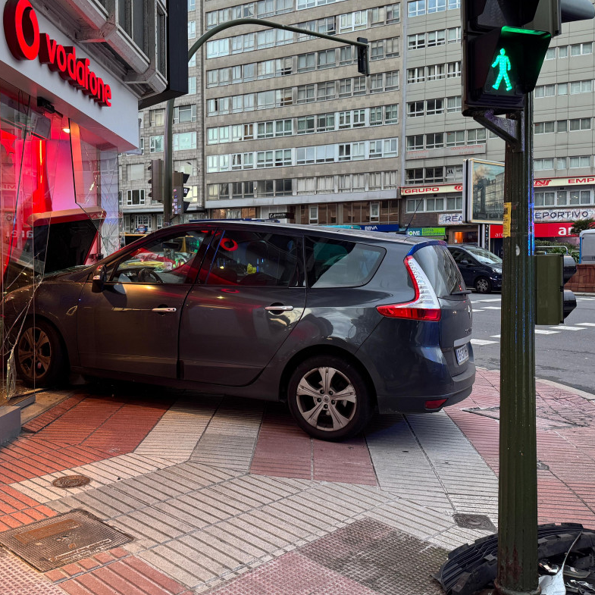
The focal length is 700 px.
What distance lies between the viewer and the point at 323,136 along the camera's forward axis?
197 ft

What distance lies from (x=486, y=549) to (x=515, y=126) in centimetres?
197

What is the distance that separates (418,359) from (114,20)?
654 centimetres

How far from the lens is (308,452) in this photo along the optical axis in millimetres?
5200

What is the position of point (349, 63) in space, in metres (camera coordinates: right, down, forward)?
(4.35, -19.76, 58.48)

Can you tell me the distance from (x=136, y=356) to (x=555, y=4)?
4.55m

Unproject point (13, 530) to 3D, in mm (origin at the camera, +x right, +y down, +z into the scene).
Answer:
(-1465, 1199, 3581)

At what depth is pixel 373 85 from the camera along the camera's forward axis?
58.4 meters

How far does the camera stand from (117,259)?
21.2 feet

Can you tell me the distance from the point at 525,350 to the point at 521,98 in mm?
1012

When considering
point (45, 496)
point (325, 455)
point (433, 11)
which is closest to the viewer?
point (45, 496)

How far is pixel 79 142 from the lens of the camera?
10.4m

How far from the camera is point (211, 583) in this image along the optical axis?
10.3 ft

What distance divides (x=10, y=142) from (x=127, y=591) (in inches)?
169

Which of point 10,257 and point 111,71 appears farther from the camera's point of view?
point 111,71

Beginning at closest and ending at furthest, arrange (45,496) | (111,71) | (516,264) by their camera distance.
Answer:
(516,264) < (45,496) < (111,71)

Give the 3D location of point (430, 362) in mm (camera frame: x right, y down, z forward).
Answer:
(994, 485, 5266)

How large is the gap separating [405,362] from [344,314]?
0.59 metres

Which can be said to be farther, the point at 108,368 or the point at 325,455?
the point at 108,368

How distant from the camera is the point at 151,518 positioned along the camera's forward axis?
3837 millimetres

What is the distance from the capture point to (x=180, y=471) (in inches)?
183

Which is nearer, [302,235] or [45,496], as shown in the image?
[45,496]

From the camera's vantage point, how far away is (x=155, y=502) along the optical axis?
4064mm
